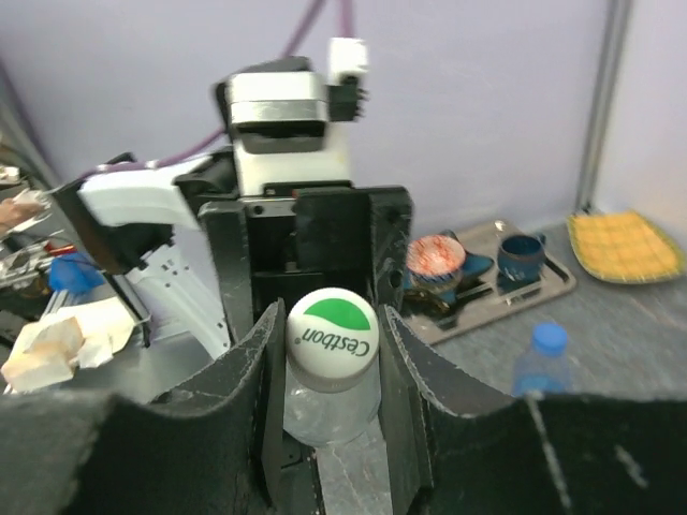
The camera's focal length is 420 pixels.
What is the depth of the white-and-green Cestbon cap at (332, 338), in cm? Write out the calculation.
Physical size ≈ 3.3 cm
Endpoints: (332, 288), (332, 392)
Size in pixels = 392 − 288 = 104 px
Depth = focal length × physical size / size in pixels = 420 × 3.3 / 104 = 13.3 cm
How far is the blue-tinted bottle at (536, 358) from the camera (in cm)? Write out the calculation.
Physical size ≈ 5.3 cm
Endpoints: (516, 360), (565, 357)
Size in pixels = √((565 − 516)² + (360 − 357)²) = 49 px
Depth = focal length × physical size / size in pixels = 420 × 5.3 / 49 = 45.4 cm
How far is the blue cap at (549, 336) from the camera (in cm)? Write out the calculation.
Physical size ≈ 3.5 cm
Endpoints: (545, 355), (553, 324)
Size in pixels = √((553 − 545)² + (355 − 324)²) = 32 px
Depth = focal length × physical size / size in pixels = 420 × 3.5 / 32 = 45.9 cm
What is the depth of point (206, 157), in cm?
37.1
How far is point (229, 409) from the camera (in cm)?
6.6
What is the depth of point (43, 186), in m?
0.665
